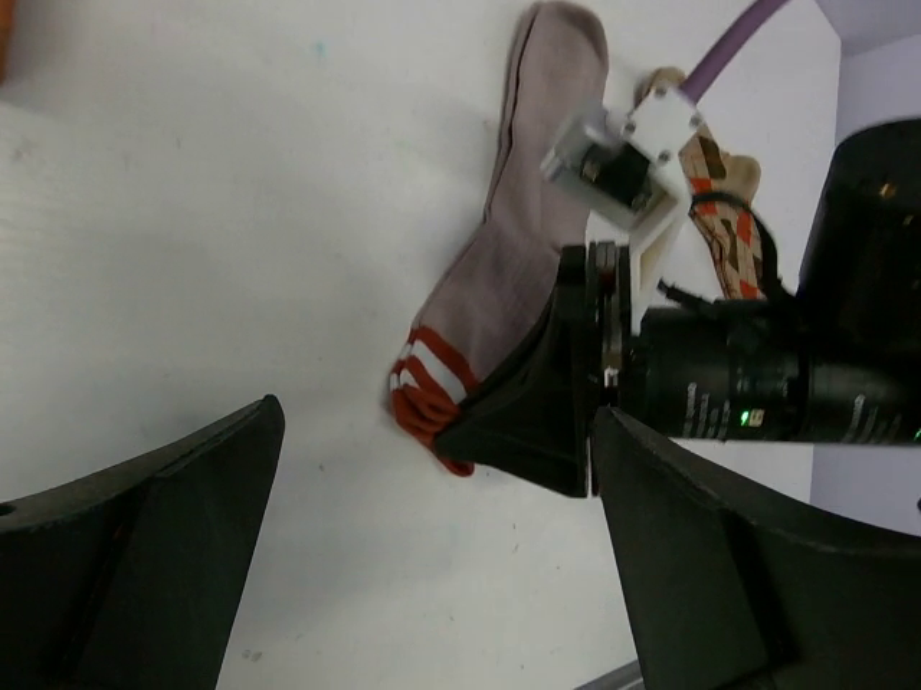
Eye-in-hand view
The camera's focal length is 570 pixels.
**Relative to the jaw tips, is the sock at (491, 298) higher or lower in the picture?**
The sock at (491, 298) is higher in the picture.

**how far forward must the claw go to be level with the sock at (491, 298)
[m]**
0.148m along the approach axis.

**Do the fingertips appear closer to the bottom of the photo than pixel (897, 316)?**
Yes.

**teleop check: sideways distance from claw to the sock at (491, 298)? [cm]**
Roughly 2.3cm to the right.

